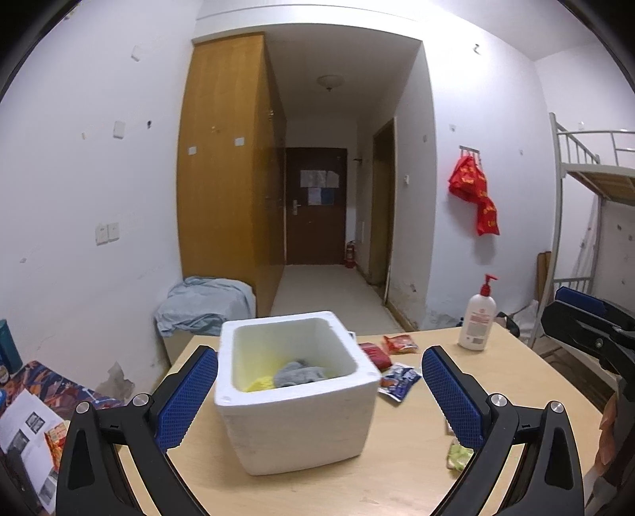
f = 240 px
Say how much deeper the spot at [321, 143] sits than the spot at [494, 213]. I need it in m.
Answer:
2.26
How far is the spot at [137, 174] from me, looking through this camera (m)?
Answer:
0.99
How far does the spot at [332, 140] lie from the point of view of this shot (m)?
Answer:
3.69
